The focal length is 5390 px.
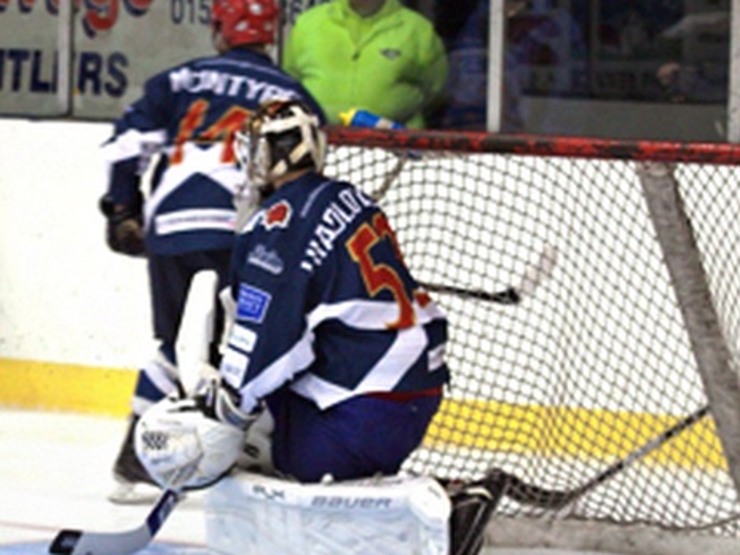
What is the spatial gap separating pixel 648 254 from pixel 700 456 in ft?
5.18

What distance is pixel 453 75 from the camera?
16.0 m

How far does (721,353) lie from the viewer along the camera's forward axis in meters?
11.4

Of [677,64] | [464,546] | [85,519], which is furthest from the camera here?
[677,64]

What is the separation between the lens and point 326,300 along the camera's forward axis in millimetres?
10656

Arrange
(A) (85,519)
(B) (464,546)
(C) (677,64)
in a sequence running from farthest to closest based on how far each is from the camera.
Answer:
1. (C) (677,64)
2. (A) (85,519)
3. (B) (464,546)

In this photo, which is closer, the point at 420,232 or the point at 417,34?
the point at 420,232

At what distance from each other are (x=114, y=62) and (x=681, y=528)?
616 centimetres

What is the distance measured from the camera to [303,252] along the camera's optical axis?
10.6 m

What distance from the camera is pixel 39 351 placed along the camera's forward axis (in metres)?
16.9

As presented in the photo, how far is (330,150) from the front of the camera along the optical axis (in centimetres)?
1254

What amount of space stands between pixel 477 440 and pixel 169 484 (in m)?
1.62

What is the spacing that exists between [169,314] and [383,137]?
1508 mm

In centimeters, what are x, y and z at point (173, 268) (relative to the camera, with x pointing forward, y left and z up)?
(1325, 48, 2)

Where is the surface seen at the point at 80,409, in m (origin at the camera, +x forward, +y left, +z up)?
(16.68, 0.90, -0.41)

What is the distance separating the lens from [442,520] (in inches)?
414

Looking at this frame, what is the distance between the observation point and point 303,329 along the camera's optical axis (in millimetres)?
10593

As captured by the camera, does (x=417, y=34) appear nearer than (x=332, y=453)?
No

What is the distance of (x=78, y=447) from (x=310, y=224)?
185 inches

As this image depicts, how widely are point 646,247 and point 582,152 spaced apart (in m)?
2.37

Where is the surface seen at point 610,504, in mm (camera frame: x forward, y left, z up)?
(11929, -531, -503)

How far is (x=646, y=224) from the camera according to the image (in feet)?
44.4

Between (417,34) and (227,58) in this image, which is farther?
(417,34)
